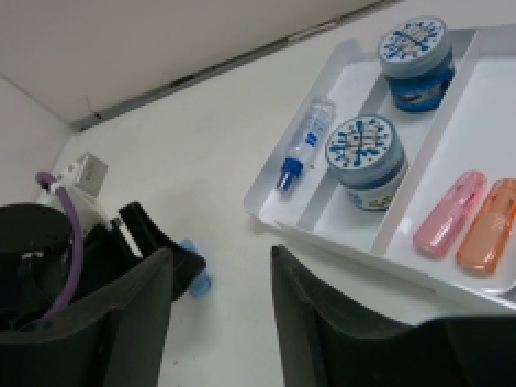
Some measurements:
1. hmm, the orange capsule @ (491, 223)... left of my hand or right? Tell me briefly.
From what I can see, right.
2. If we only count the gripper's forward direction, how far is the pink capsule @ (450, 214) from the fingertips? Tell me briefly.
11.0 cm or so.
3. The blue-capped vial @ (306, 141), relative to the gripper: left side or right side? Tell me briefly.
Right for the blue-capped vial @ (306, 141).
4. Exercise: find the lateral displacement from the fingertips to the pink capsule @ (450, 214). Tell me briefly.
18.6 cm right.
